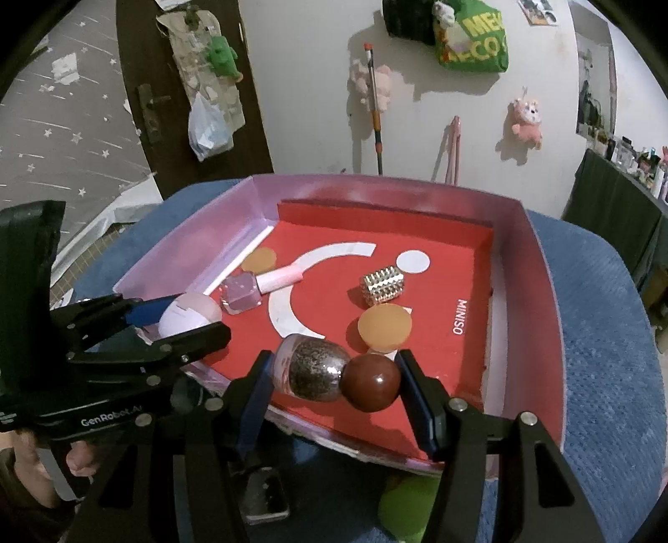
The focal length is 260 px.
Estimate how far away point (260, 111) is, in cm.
119.3
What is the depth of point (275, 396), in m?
0.161
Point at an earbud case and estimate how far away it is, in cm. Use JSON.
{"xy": [189, 318], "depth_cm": 14.6}
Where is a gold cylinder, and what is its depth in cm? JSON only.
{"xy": [383, 285], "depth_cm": 19.7}
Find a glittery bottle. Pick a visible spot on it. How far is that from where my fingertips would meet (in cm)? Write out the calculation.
Where the fingertips would meet: at (336, 360), depth: about 12.9 cm
Glittery bottle: at (314, 368), depth: about 10.5 cm
Ahead = object depth - fingertip depth = 10.5 - 12.9 = -2.4 cm
Right of the fingertips: about -1.0 cm
Down from the fingertips: about -0.3 cm
Straight-line distance = sqrt(ahead^2 + right^2 + down^2) = sqrt((-2.4)^2 + (-1.0)^2 + (-0.3)^2) = 2.6 cm
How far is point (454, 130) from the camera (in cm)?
94.7
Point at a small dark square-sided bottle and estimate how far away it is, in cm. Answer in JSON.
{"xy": [264, 496], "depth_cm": 10.1}
